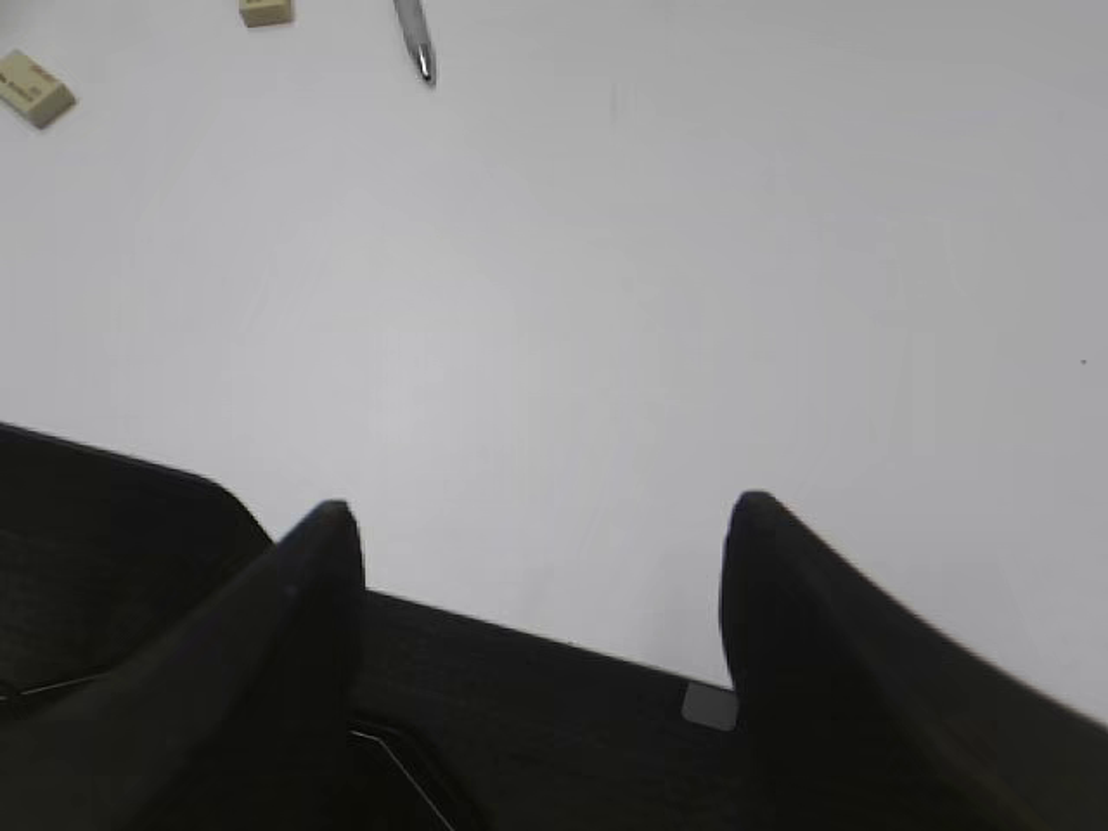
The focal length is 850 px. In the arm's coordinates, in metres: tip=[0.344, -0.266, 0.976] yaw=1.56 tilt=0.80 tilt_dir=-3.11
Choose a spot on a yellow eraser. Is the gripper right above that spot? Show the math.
Yellow eraser: pixel (32, 90)
Spot straight below the gripper: (563, 651)
Offset right in the image ≈ -0.225 m
Offset up in the image ≈ 0.236 m
Image right, in the arm's axes = (cos(yaw), sin(yaw)) = (cos(1.56), sin(1.56)) = (0.011, 1.000)
Image up, in the arm's axes = (-sin(yaw), cos(yaw)) = (-1.000, 0.011)
Move = offset right × image right + offset up × image up = -0.225 × (0.011, 1.000) + 0.236 × (-1.000, 0.011) = (-0.238, -0.222) m
Target = tip + move = (0.344, -0.266) + (-0.238, -0.222) = (0.106, -0.488) m
Length of the move = √((-0.238)² + (-0.222)²) = 0.325 m
Lined up (within 0.02 m)? 0.325 ≥ 0.02, so no
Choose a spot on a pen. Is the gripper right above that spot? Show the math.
Pen: pixel (421, 38)
Spot straight below the gripper: (563, 651)
Offset right in the image ≈ -0.058 m
Offset up in the image ≈ 0.266 m
Image right, in the arm's axes = (cos(yaw), sin(yaw)) = (cos(1.56), sin(1.56)) = (0.011, 1.000)
Image up, in the arm's axes = (-sin(yaw), cos(yaw)) = (-1.000, 0.011)
Move = offset right × image right + offset up × image up = -0.058 × (0.011, 1.000) + 0.266 × (-1.000, 0.011) = (-0.267, -0.055) m
Target = tip + move = (0.344, -0.266) + (-0.267, -0.055) = (0.077, -0.321) m
Length of the move = √((-0.267)² + (-0.055)²) = 0.273 m
Lined up (within 0.02 m)? 0.273 ≥ 0.02, so no
